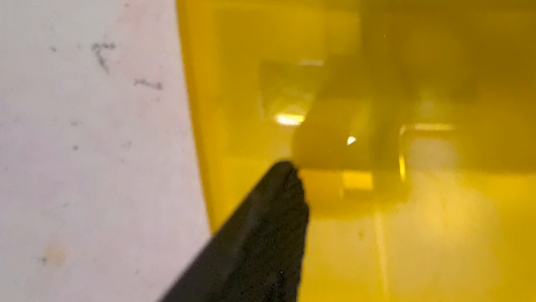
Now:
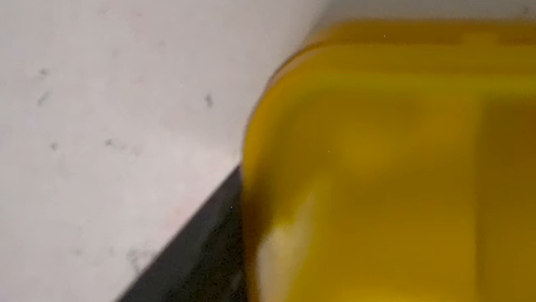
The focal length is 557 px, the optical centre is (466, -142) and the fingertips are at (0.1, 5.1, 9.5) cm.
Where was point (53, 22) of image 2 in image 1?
out of view
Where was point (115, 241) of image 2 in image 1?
[81, 37]
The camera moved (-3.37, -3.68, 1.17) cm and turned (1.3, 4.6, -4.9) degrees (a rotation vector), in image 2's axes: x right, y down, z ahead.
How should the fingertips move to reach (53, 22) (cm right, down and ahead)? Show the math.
In image 1: out of view, so can't triangulate
Depth by eye ≈ 10.2 cm
Right of the camera ≈ -7.6 cm
Down from the camera ≈ 2.8 cm
From the fingertips = (right, down, depth) − fingertips = (-7.6, 2.8, 10.2) − (0.1, 5.1, 9.5) = (-7.7, -2.3, 0.7) cm
Between the fingers? no
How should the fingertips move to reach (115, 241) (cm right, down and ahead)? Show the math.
In image 1: (81, 37)
Lens distortion: small
With the camera's turn undone = (81, 37) rotated by (-1.3, -4.6, 4.9) degrees = (-8, 25)
Disparity in y = 25 − 241 = -216 px
Pixels from centre = 25 − (-142) = 167 px
Depth = (focal length × move down − pixels from centre × move ahead) ÷ disparity = (557 × (-3.68) − 167 × 1.17) ÷ (-216) = (-2049.76 − 195.39) ÷ (-216) = -2245.15 ÷ (-216) = 10.4 cm
Right of the camera ≈ -6.6 cm
Down from the camera ≈ 6.7 cm
From the fingertips = (right, down, depth) − fingertips = (-6.6, 6.7, 10.4) − (0.1, 5.1, 9.5) = (-6.7, 1.6, 0.9) cm
Between the fingers? no
